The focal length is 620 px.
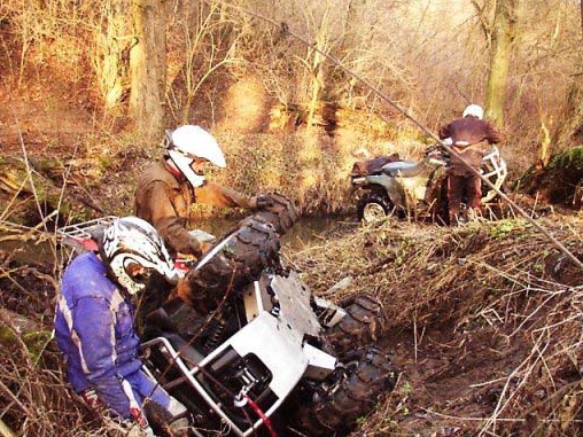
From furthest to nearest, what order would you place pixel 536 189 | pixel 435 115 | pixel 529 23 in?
pixel 435 115, pixel 529 23, pixel 536 189

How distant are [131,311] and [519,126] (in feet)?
54.7

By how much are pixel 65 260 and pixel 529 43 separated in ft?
54.4

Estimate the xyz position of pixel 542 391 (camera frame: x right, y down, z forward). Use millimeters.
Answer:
(1249, 863, 3082)

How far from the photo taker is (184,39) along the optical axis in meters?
19.5

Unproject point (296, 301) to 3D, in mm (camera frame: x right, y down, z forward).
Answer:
(36, 565, 4251)

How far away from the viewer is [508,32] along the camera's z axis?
14.2m

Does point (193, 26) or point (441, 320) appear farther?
point (193, 26)

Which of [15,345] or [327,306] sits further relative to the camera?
[327,306]

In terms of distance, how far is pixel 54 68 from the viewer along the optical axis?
17.0 m

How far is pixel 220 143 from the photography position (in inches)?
628

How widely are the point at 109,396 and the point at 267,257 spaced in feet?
3.80

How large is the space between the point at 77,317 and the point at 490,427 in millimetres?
2186

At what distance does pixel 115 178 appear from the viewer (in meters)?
13.2

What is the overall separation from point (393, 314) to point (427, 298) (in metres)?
0.35

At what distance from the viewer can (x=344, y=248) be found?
751 cm

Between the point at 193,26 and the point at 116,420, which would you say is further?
the point at 193,26

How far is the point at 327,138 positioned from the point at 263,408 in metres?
14.4

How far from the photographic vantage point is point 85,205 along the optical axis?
10.7 m

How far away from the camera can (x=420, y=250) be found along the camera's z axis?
6049 millimetres

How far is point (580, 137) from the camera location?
37.6ft

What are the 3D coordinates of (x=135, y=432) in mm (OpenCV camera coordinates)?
(-758, 1047, 3037)

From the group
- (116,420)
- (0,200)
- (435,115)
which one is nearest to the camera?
(116,420)
